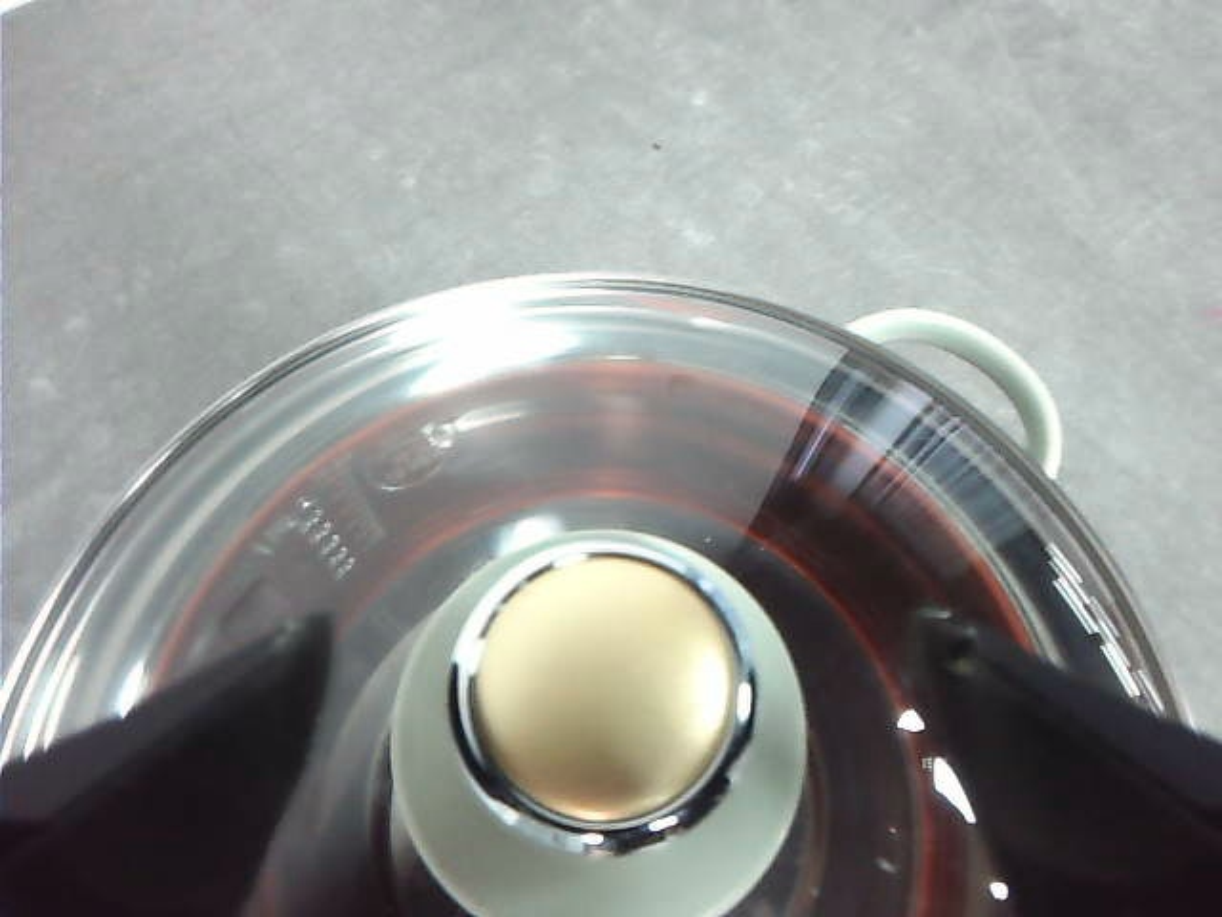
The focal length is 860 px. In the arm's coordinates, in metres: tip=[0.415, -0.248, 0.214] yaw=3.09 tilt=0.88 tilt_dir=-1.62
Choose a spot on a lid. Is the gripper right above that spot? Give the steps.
Lid: at (583, 535)
Spot straight below the gripper: (624, 643)
Gap right in the image ≈ -0.007 m
Gap up in the image ≈ 0.020 m
Image right, in the arm's axes = (cos(yaw), sin(yaw)) = (cos(3.09), sin(3.09)) = (-0.999, 0.052)
Image up, in the arm's axes = (-sin(yaw), cos(yaw)) = (-0.052, -0.999)
Move = gap right * image right + gap up * image up = -0.007 * (-0.999, 0.052) + 0.020 * (-0.052, -0.999) = (0.006, -0.020) m
Target = tip + move = (0.415, -0.248) + (0.006, -0.020) = (0.421, -0.268) m
Distance to move = sqrt(0.006^2 + (-0.020)^2) = 0.021 m
Lined up (within 0.02 m)? 0.021 >= 0.02, so no
